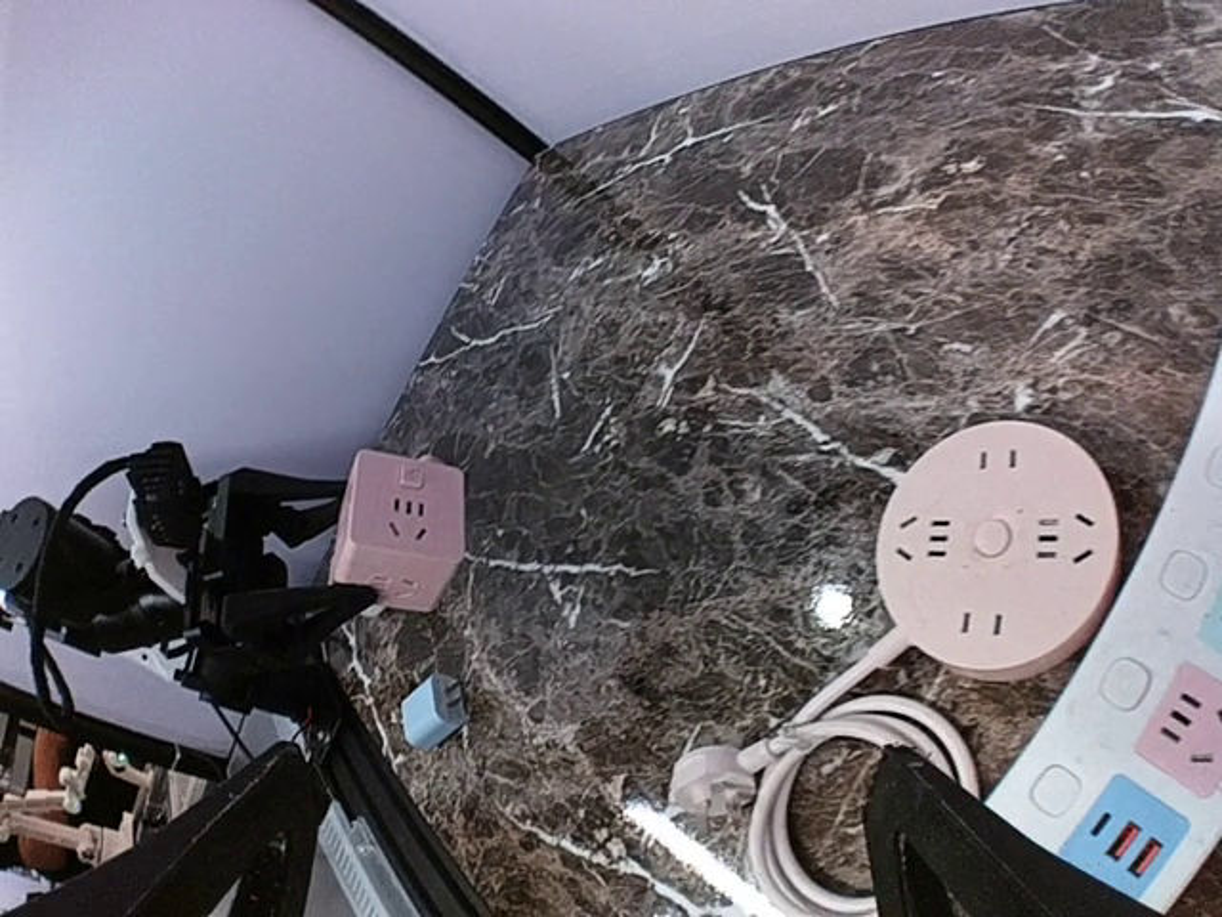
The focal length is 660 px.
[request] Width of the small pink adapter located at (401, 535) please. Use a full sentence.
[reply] The real-world width of the small pink adapter located at (401, 535) is close to 6.2 centimeters.
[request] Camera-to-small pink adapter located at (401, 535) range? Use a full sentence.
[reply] The estimated depth of the small pink adapter located at (401, 535) from the camera is 30.6 centimeters.
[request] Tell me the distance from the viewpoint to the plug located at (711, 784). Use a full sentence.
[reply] Looking through the camera, the plug located at (711, 784) is about 25.5 centimeters away.
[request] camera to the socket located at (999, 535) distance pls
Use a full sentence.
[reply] The socket located at (999, 535) is at a depth of 21.3 centimeters.
